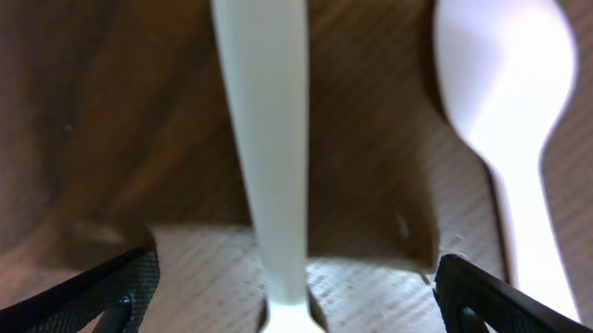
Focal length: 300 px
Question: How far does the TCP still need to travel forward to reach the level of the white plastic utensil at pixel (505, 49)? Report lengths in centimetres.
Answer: 1.1

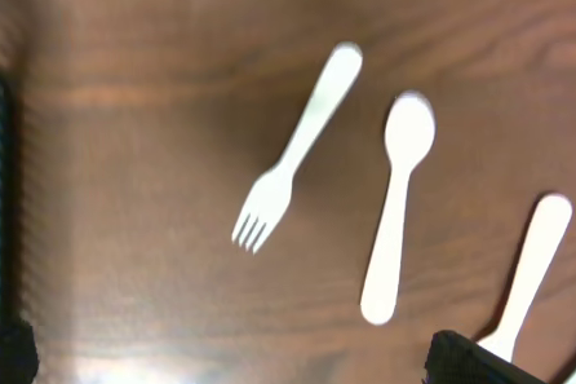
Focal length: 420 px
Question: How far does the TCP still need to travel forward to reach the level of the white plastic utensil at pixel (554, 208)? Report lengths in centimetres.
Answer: 18.8

